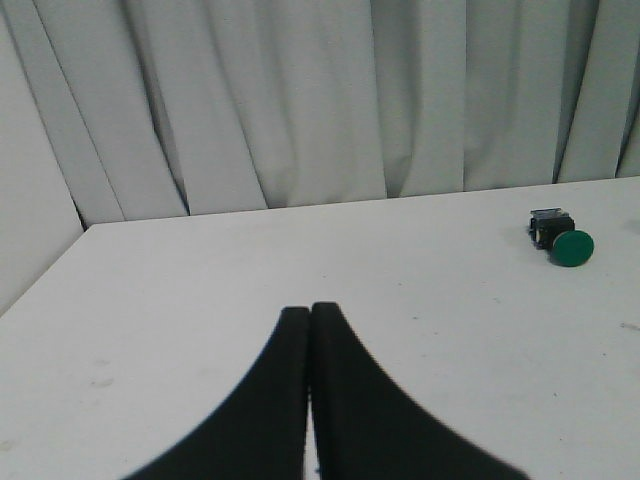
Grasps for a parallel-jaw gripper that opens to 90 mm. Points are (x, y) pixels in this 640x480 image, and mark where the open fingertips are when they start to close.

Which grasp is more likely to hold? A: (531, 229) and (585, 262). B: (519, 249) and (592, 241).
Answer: B

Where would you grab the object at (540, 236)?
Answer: [[524, 255], [615, 261]]

